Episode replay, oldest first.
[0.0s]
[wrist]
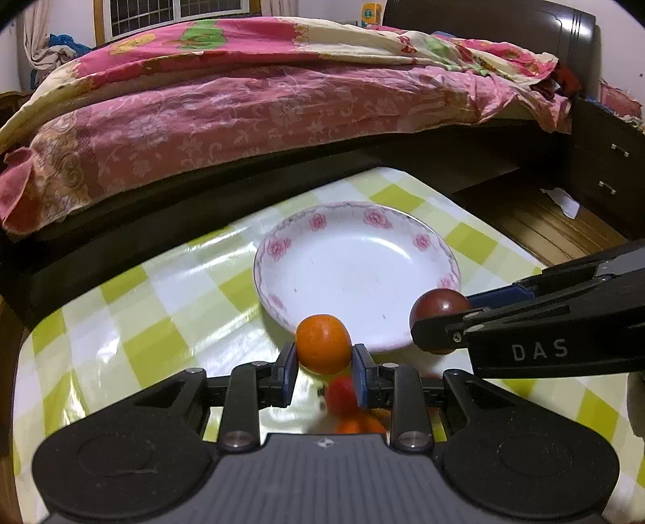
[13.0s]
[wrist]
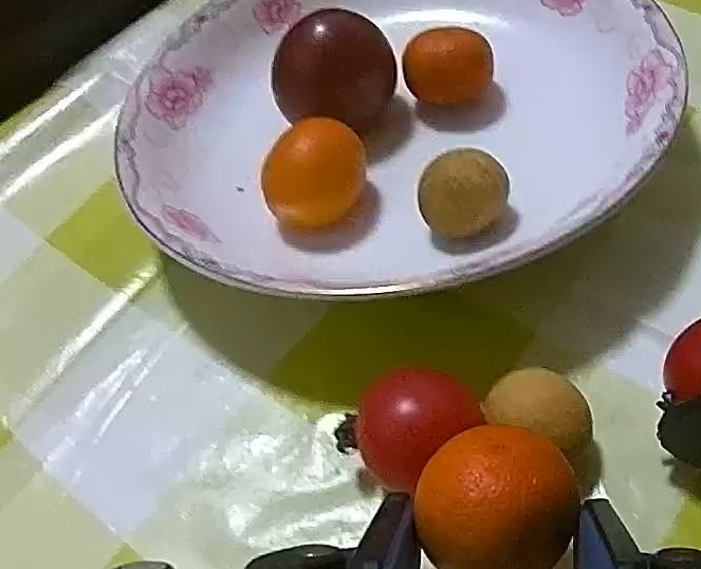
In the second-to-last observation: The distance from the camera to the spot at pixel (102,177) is 24.1 cm.
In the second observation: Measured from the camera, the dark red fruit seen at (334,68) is 24.5 cm away.
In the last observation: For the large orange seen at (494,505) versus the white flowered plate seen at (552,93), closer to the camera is the large orange.
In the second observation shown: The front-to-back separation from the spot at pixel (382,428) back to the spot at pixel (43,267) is 8.9 cm.
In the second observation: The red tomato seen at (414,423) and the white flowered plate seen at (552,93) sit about 13.9 cm from each other.
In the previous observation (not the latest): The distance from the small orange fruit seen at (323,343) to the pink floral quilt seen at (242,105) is 28.8 cm.
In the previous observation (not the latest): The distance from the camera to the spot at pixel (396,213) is 31.1 cm.
